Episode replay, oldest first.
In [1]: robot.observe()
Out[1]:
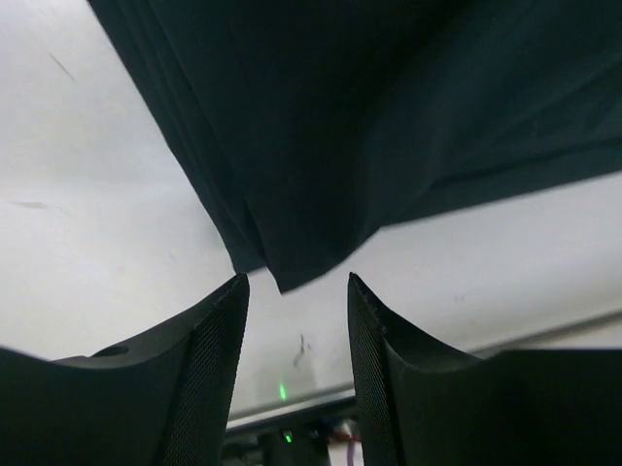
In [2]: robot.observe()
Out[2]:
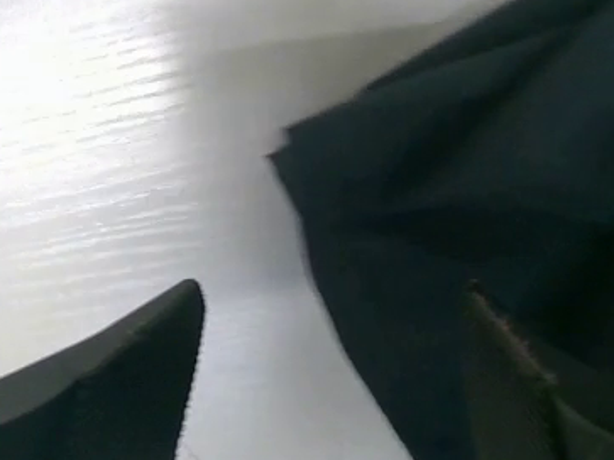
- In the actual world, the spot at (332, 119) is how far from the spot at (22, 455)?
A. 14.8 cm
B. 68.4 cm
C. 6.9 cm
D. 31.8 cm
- A
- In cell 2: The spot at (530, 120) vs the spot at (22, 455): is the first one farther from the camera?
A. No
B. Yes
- B
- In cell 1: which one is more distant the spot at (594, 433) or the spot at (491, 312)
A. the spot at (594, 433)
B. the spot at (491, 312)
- B
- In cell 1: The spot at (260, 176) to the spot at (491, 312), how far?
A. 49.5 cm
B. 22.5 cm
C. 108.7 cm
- B
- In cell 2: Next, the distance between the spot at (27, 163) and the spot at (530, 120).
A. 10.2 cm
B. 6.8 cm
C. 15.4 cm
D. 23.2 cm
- C
